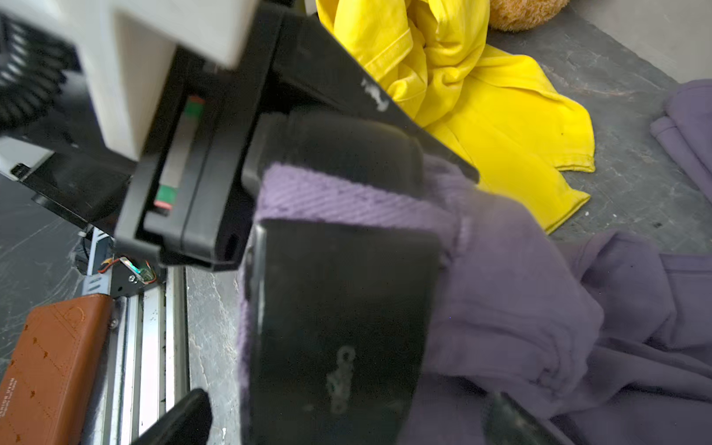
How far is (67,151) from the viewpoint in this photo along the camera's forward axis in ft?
0.33

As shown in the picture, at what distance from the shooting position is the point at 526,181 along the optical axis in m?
0.36

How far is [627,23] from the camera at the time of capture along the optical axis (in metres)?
0.45

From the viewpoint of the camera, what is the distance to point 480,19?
1.290 ft

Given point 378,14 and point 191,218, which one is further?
point 378,14

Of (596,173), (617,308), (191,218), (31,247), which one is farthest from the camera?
(31,247)

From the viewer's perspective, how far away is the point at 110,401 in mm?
309

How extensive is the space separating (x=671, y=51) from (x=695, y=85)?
82mm

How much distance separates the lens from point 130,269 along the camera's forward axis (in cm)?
36.9

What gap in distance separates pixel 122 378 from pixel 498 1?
67.1 cm

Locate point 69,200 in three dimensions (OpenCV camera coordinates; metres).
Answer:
(-0.315, -0.022, 0.321)

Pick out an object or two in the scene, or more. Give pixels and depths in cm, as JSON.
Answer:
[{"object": "brown wallet", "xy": [37, 391], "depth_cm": 29.6}]

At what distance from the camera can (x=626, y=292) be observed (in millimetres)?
272

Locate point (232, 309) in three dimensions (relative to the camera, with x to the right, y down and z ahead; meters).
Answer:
(-0.147, 0.096, 0.344)

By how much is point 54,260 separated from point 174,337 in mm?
248

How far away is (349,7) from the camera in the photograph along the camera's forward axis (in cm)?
33.4

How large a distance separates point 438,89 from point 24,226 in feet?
2.17

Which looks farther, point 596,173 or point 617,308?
point 596,173
